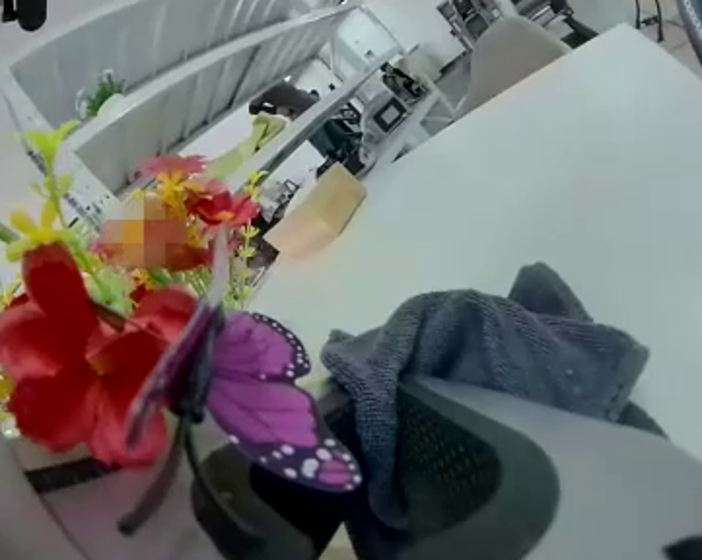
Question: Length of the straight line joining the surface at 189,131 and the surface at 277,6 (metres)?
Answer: About 1.213 metres.

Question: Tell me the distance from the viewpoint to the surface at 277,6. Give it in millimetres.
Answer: About 1545 millimetres.

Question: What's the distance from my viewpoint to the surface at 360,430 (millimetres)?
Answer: About 98 millimetres.

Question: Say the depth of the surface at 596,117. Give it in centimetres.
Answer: About 17.5 centimetres.

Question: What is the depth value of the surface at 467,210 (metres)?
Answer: About 0.262 metres.

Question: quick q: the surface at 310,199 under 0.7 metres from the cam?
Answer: Yes.

